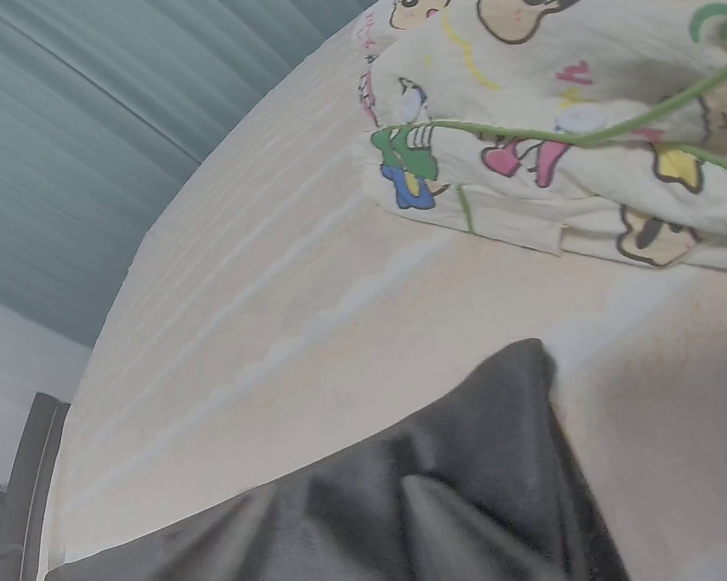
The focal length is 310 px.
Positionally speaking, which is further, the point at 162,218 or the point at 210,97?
the point at 210,97

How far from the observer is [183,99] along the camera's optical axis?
3.686 feet

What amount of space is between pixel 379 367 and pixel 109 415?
41.4 cm

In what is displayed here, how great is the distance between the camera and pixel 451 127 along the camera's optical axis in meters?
0.114

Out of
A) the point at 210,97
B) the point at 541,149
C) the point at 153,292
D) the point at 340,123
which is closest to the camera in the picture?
the point at 541,149

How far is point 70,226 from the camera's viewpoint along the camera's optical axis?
1.293 m

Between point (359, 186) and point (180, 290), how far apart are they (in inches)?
10.59

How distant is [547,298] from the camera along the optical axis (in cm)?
10.0

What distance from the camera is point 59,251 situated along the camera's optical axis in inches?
52.91

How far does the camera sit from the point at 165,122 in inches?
45.82

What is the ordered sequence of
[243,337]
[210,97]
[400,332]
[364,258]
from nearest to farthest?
[400,332]
[364,258]
[243,337]
[210,97]

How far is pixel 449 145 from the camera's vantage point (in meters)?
0.109

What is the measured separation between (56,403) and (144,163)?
158.4 centimetres

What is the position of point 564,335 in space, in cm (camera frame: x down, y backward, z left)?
(1.3, -9.0, -6.3)

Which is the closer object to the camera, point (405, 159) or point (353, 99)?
point (405, 159)

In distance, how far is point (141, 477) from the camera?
19.1cm

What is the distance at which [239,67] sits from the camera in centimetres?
111.5

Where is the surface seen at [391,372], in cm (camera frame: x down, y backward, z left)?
(3.2, -12.0, -1.1)

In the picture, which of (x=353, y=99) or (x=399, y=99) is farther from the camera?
(x=353, y=99)

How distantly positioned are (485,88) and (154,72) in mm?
1540

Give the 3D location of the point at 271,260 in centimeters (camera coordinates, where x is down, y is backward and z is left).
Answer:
(-2.3, -23.0, 6.8)

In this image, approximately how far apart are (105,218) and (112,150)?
1.283 feet

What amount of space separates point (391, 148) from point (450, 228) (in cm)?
4.5
